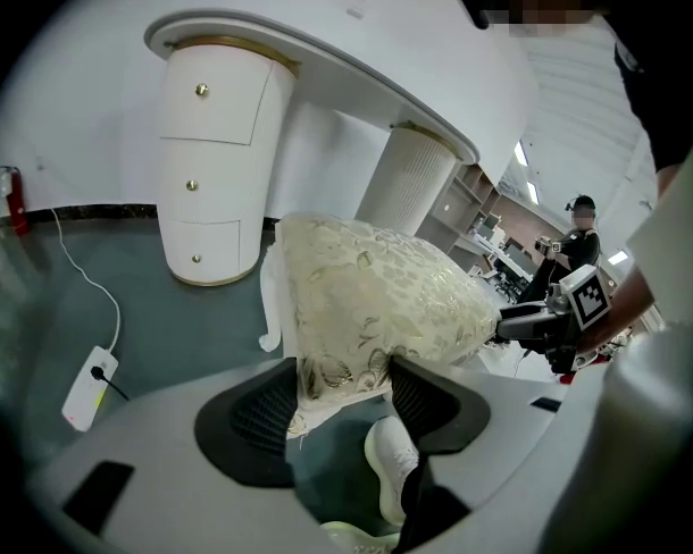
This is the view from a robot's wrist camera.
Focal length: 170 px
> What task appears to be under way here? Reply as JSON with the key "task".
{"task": "handling a piece of patterned fabric with two grippers"}
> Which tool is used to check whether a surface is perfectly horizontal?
A spirit level
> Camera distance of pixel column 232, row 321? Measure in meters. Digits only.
0.450
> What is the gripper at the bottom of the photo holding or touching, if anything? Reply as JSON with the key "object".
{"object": "shiny cream fabric with a leafy pattern"}
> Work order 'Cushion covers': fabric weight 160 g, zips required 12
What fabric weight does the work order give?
160 g
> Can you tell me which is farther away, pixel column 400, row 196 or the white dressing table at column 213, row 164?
pixel column 400, row 196
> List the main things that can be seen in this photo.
White desk with drawers, patterned fabric, grippers, power strip, white shoes, red extinguisher-like object, seated person
